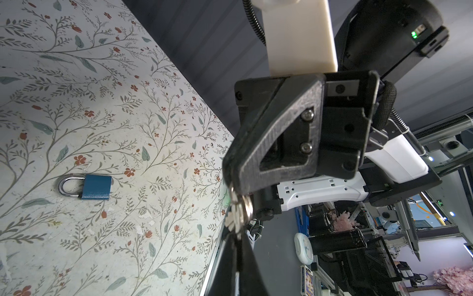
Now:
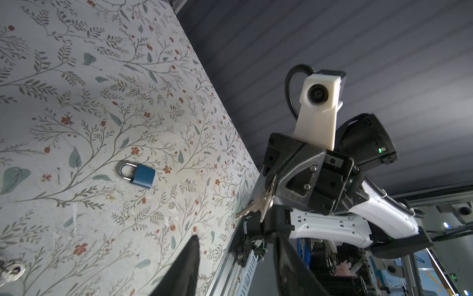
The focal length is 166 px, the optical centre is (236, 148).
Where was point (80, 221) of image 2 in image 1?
[13, 263]
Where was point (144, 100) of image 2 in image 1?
[81, 97]
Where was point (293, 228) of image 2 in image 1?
[281, 201]
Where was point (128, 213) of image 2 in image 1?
[85, 234]
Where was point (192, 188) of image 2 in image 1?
[166, 185]
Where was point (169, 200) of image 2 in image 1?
[139, 205]
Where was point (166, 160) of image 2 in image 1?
[126, 162]
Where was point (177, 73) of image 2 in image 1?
[123, 56]
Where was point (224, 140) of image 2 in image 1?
[198, 124]
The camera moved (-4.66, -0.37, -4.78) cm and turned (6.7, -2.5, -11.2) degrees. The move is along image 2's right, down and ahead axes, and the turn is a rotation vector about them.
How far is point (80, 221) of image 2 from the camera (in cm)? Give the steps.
Match in image 1: (13, 263)
Lens distortion: small, but non-square pixels can throw off triangulation
Estimated depth ≈ 23.8 cm
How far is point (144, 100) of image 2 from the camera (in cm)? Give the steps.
Match in image 1: (81, 97)
Lens distortion: small
Corrected for the turn = (81, 97) rotated by (-6.7, 2.5, 11.2) degrees = (109, 93)
Disparity in x = 109 - 144 = -35 px
Pixels from centre = 109 - 236 = -127 px
Depth = (focal length × move right - pixels from centre × move ahead) / disparity = (166 × (-4.66) - (-127) × (-4.78)) / (-35) = (-773.56 - 607.06) / (-35) = -1380.62 / (-35) = 39.4 cm
